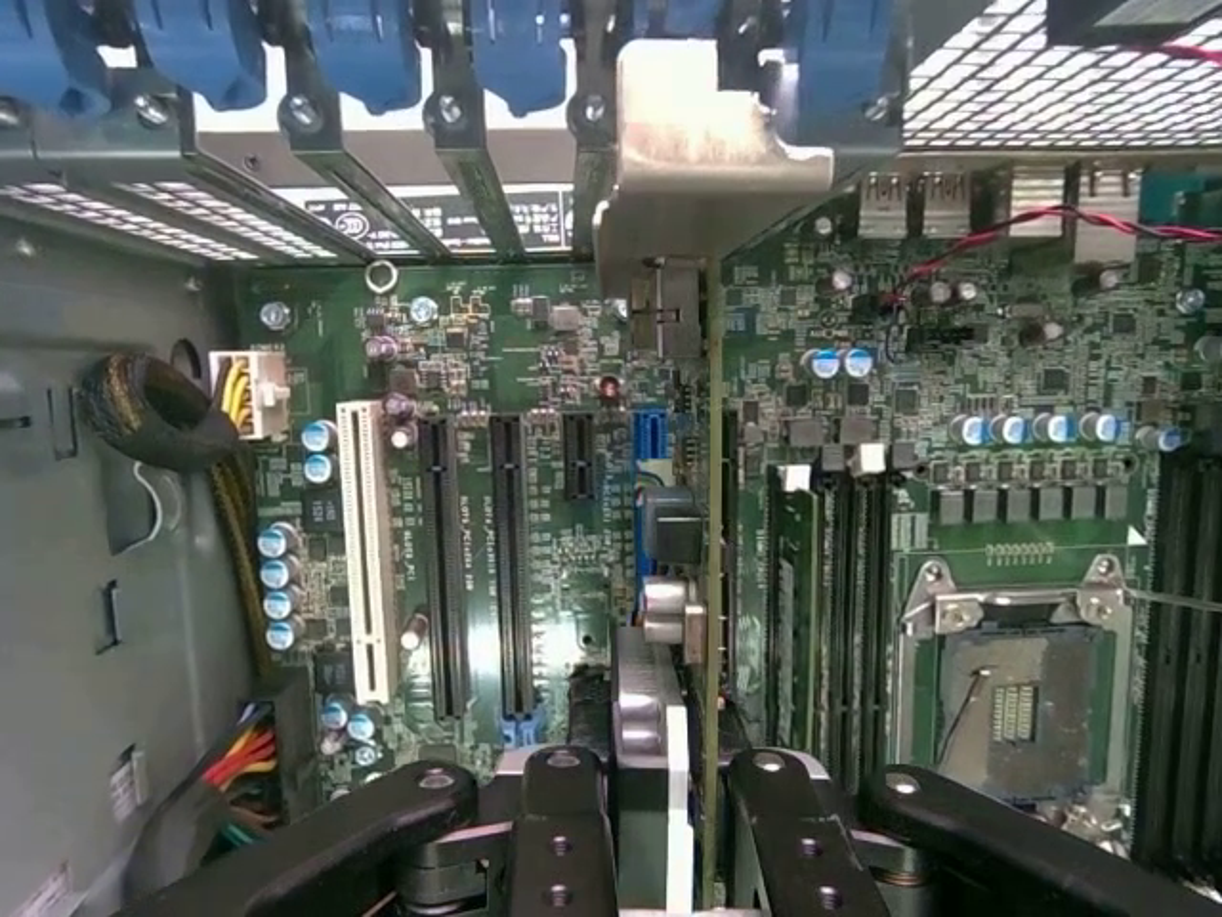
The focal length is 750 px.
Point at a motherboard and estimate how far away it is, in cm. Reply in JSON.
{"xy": [556, 344], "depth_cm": 21.7}
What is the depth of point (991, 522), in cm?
23.0
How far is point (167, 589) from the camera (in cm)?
18.5
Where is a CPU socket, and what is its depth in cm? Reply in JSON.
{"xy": [1012, 698], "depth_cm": 23.7}
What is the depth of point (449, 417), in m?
0.211
